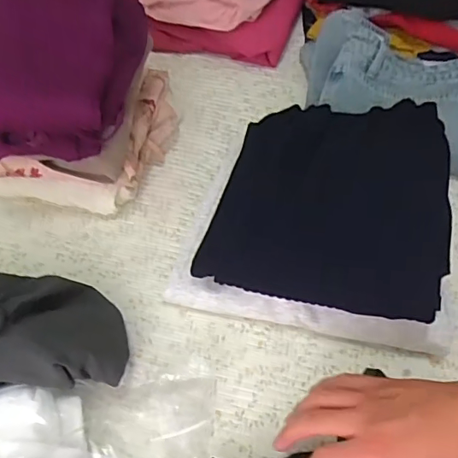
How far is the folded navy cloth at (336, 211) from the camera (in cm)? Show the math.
Edge pixels: (192, 258), (450, 258)
Actual size ≈ 30.3 cm
Size in the image = 450 - 192 = 258 px
Focal length ≈ 500 px
Distance = focal length × actual size / size in the image = 500 × 30.3 / 258 = 58.7 cm
